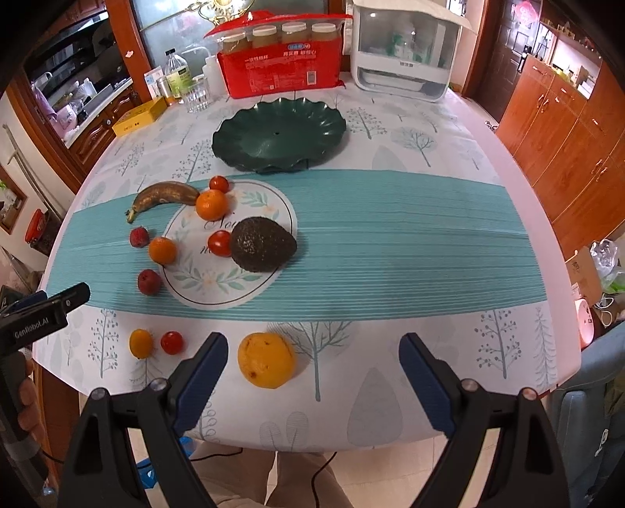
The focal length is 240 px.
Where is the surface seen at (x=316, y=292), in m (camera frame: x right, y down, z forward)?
(0.004, 0.027, 0.265)

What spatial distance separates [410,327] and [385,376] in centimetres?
6.1

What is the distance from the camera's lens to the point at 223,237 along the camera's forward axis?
0.27m

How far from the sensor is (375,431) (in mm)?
198

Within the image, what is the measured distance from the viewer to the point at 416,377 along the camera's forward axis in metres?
0.09

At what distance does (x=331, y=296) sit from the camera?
0.26 m

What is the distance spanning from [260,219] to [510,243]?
0.37 meters

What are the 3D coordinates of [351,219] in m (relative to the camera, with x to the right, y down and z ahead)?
(0.050, -0.065, 0.305)

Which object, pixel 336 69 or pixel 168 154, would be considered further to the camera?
pixel 336 69

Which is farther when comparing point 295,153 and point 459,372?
point 295,153

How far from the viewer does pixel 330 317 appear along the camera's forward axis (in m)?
0.25

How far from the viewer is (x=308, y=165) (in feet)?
1.16

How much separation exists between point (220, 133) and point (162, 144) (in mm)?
190

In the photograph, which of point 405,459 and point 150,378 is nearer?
point 150,378

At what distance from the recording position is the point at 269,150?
14.38 inches

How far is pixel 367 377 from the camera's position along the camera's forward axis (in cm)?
22.4

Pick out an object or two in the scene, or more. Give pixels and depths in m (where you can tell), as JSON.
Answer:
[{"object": "big orange", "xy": [266, 359], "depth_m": 0.189}, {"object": "white appliance", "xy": [404, 53]}, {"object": "empty dark green plate", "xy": [279, 134], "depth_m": 0.382}, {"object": "avocado", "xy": [261, 244], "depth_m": 0.235}]

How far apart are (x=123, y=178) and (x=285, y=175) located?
0.40 meters
